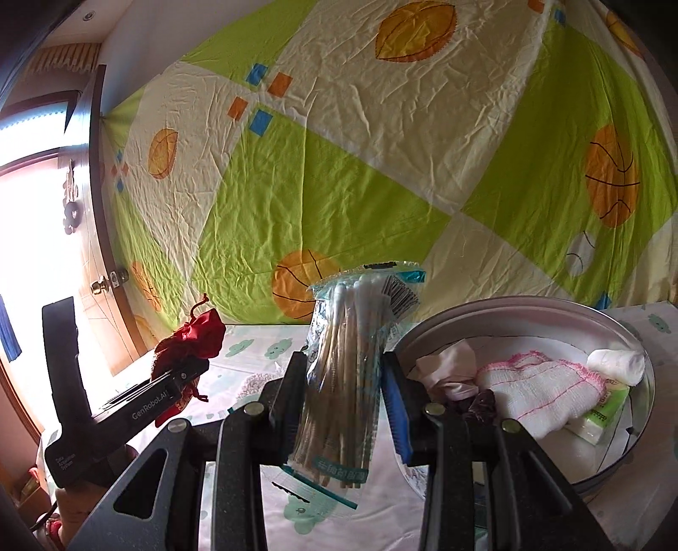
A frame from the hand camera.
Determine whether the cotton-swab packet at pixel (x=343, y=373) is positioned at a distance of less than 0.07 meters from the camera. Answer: No.
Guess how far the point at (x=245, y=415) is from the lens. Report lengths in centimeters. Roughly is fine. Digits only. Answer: 7
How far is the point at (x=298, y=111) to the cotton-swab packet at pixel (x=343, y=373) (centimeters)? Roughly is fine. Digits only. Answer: 38
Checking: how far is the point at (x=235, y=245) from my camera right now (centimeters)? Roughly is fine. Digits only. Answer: 45
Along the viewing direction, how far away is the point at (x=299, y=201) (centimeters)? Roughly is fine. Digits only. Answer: 38
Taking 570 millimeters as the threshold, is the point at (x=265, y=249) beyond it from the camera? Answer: No.
